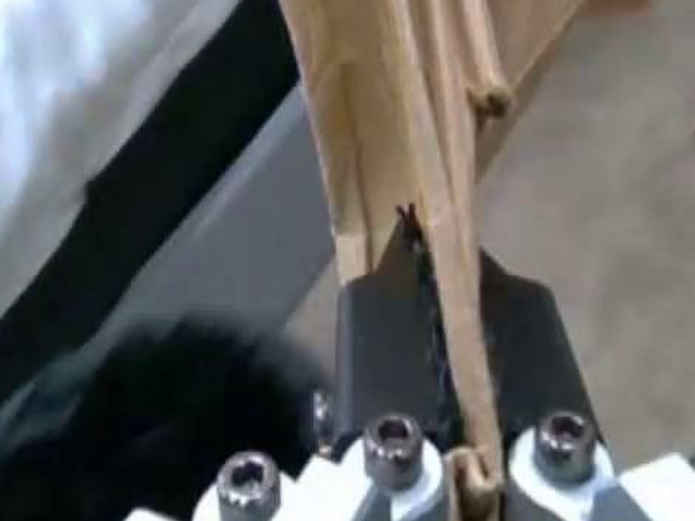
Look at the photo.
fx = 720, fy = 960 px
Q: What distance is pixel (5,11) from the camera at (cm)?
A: Close to 78.1cm.
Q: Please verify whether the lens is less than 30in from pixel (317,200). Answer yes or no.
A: no
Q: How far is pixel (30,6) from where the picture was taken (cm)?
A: It's about 80.1cm away.
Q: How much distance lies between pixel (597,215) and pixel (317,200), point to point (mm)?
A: Estimated: 414mm.
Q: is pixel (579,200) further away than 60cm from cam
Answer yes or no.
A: yes
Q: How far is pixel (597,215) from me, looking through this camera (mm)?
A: Close to 893mm.
